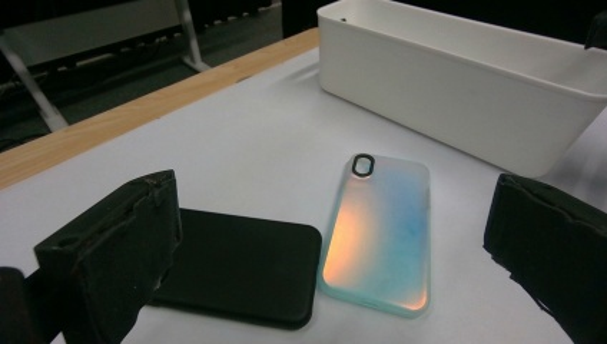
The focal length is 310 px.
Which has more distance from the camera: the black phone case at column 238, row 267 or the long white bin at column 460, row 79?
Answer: The long white bin, by depth.
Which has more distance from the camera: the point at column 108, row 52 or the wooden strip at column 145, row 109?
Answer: The point at column 108, row 52, by depth.
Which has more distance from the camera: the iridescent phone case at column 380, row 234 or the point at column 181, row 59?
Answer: The point at column 181, row 59, by depth.
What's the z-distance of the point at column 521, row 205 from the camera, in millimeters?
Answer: Estimated at 75 mm.
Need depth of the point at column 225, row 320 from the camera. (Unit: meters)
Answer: About 0.199 m from the camera.
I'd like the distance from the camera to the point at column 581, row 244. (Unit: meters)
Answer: 0.062 m.
